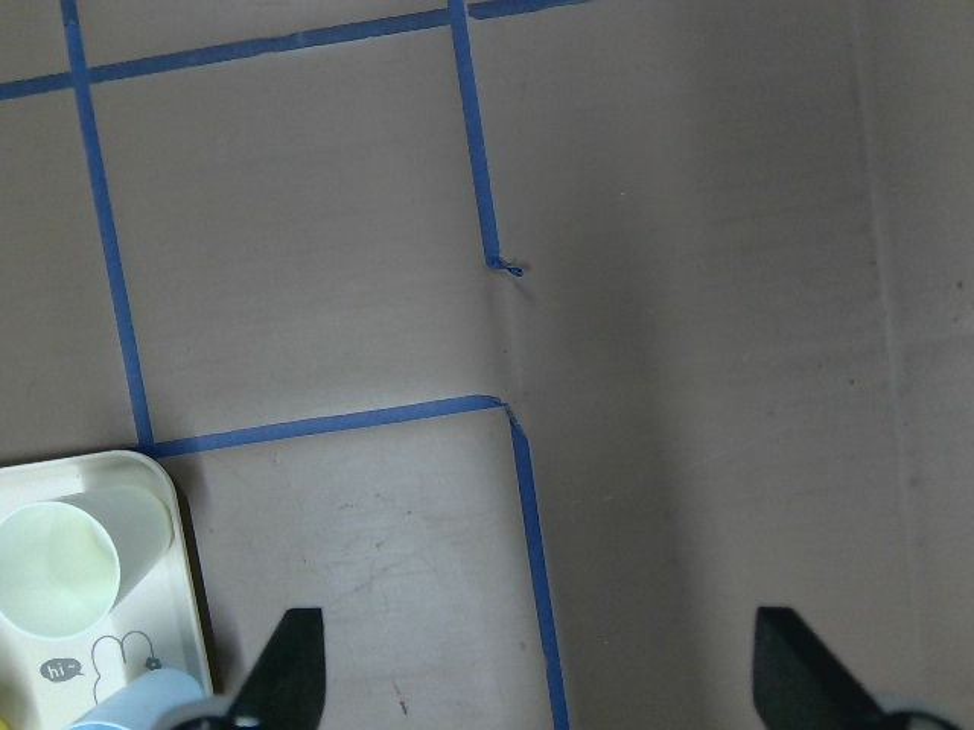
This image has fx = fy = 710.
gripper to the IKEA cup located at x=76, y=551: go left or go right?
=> From what I can see, left.
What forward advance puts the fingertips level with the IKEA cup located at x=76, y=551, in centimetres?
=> Approximately 29.4 centimetres.
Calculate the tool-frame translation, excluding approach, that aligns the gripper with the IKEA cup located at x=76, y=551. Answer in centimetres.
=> The gripper should go 28.9 centimetres left and 9.8 centimetres down.
